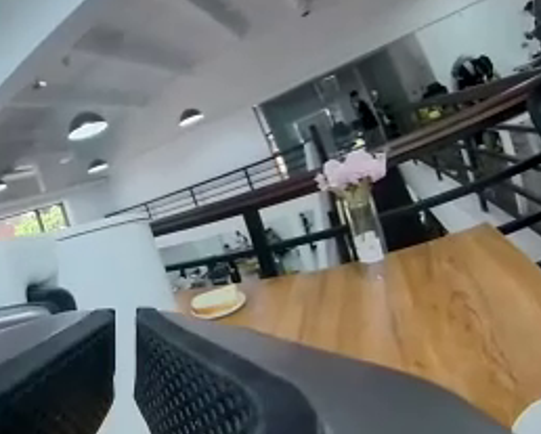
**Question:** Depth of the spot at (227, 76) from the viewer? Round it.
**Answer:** 6.2 metres.

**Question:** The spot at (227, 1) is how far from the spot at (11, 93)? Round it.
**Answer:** 4.2 metres.

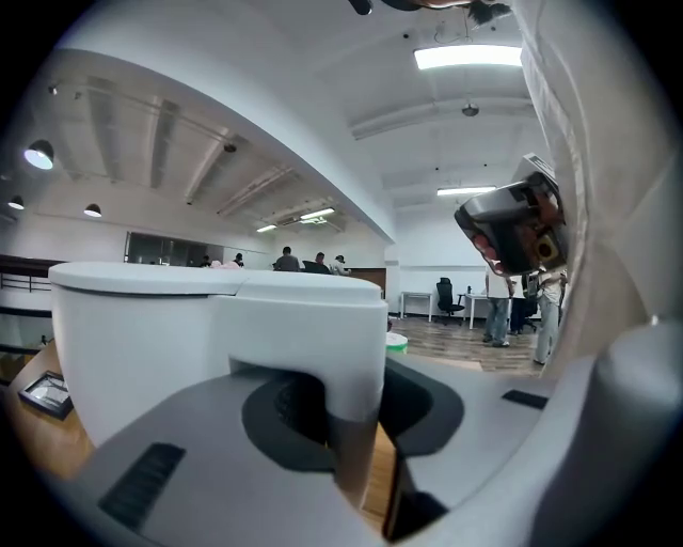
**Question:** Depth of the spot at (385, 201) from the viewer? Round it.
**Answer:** 3.7 metres.

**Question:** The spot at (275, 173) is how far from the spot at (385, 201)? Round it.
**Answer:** 2.7 metres.

